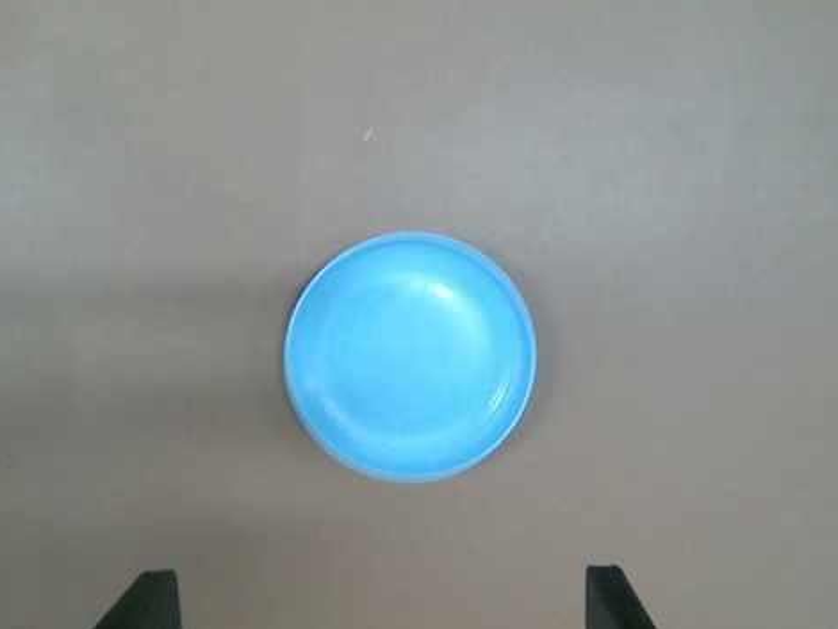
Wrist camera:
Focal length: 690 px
The end effector reaches the plate at x=410, y=339 with its fingertips after moving 0.0 centimetres to the right, 0.6 centimetres up and 39.3 centimetres forward.
